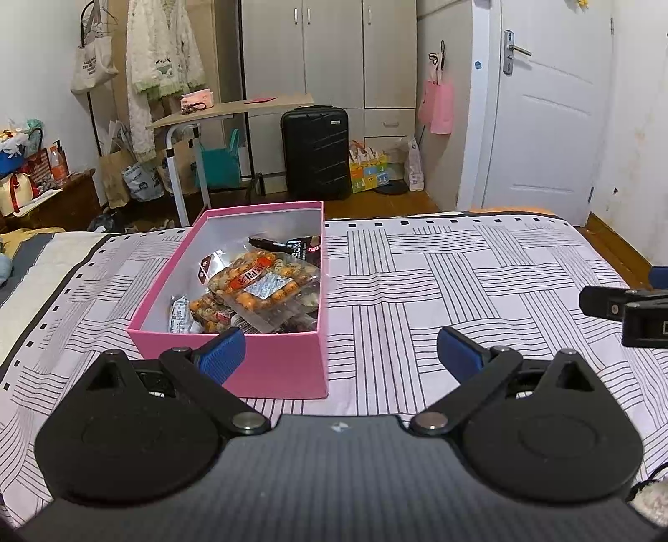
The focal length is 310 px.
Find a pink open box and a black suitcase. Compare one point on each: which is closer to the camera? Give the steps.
Pink open box: at (275, 366), depth ≈ 27.8 cm
Black suitcase: at (314, 152), depth ≈ 160.7 cm
Comparison: 27.8 < 160.7
Answer: pink open box
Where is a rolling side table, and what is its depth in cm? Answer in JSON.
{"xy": [234, 111], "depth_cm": 88.5}
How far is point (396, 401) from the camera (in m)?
0.302
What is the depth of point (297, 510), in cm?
3.7
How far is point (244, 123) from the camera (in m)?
1.580
